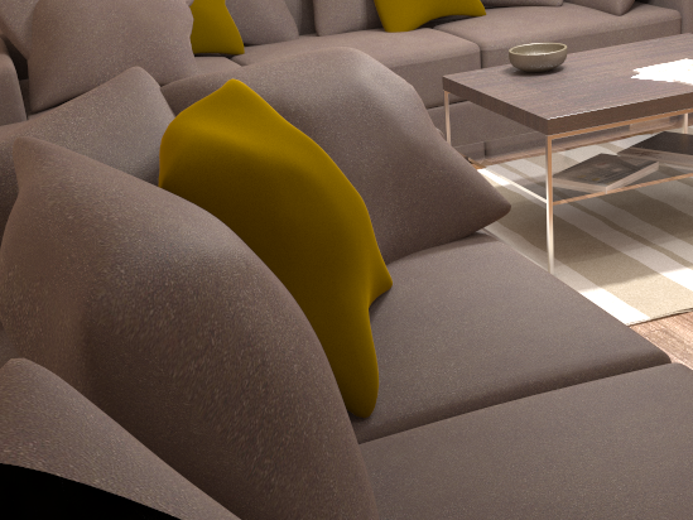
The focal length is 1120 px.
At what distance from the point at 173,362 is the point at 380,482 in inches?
24.0

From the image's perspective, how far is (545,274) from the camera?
2.49 metres

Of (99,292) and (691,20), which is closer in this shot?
(99,292)

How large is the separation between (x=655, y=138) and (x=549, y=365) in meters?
2.48

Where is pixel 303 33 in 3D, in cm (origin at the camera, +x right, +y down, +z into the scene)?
(-22, -115, 580)

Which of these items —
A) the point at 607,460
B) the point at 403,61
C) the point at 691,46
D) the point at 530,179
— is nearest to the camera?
the point at 607,460

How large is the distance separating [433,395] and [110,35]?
10.1 feet

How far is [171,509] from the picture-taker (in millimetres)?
863

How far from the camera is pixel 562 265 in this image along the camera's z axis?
396 cm

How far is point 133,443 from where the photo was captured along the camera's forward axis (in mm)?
971

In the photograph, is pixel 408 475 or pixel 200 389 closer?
pixel 200 389

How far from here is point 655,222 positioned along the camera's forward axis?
168 inches

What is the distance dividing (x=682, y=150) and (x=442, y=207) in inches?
70.1

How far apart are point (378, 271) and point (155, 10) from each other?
2.81m

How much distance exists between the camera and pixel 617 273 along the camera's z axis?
386cm

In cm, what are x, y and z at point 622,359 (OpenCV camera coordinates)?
(51, 18, 208)

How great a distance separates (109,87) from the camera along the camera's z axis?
7.80 ft

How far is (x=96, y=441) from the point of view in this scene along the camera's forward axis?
0.93 meters

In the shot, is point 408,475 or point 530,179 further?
point 530,179

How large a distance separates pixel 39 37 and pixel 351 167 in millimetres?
2596

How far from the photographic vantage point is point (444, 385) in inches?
79.9

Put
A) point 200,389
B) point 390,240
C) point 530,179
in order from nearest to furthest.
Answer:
point 200,389 → point 390,240 → point 530,179

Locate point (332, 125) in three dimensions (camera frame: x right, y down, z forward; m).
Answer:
(-0.03, -0.31, 2.59)
